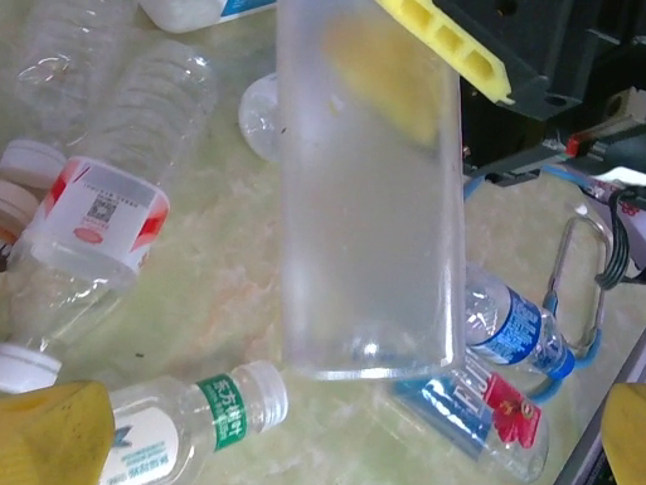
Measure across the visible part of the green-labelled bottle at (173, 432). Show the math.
Actual span ≈ 5.3 cm
Edges: (144, 383), (197, 472)
Apparent span = sqrt((197 - 144)^2 + (472 - 383)^2) = 104 px
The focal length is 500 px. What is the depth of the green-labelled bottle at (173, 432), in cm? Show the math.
Depth = focal length * actual span / apparent span = 500 * 5.3 / 104 = 25.5 cm
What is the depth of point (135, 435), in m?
0.233
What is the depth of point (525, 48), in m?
0.127
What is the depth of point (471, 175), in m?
0.210
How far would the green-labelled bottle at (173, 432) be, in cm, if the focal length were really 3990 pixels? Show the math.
Depth = focal length * actual span / apparent span = 3990 * 5.3 / 104 = 203.3 cm
